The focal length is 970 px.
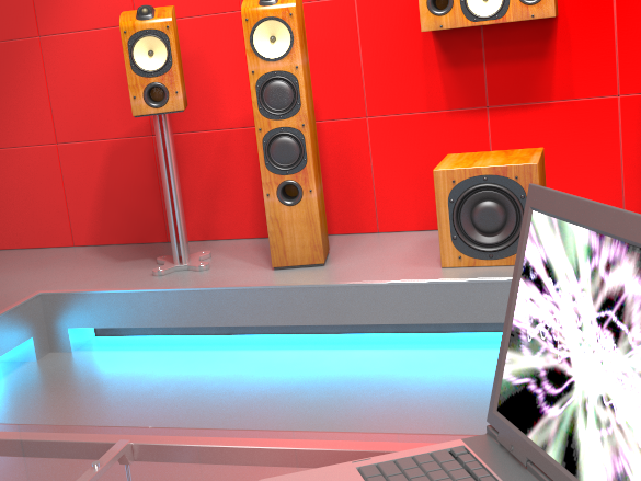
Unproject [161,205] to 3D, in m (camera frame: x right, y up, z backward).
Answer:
(-0.73, 0.16, -4.45)

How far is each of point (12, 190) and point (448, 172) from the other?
2292 mm

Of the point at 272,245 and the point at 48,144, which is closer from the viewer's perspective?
the point at 272,245

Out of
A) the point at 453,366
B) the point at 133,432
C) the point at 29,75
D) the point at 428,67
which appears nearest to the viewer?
the point at 133,432

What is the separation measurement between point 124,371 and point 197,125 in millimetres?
1268

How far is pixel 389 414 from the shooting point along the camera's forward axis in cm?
292

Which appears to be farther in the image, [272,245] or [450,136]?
[450,136]

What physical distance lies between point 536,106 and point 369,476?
3.11 meters

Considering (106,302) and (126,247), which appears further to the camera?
(126,247)

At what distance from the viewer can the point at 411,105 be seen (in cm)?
403

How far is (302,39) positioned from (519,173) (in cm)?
96

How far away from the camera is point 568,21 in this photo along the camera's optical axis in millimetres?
3791

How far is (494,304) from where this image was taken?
3323mm

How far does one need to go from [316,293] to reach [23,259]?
1695mm

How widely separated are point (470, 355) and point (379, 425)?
62cm

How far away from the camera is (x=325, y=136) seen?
416cm

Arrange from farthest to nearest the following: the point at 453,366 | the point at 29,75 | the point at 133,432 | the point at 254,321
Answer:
the point at 29,75 > the point at 254,321 > the point at 453,366 > the point at 133,432

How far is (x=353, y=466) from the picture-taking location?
1.02 meters

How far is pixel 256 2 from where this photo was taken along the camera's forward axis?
3.56 meters

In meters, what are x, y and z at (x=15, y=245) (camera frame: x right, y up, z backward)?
(-1.50, -0.03, -4.72)

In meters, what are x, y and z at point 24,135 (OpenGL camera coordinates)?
(-1.41, 0.50, -4.56)

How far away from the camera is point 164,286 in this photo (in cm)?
370

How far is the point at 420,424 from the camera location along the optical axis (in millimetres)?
2829
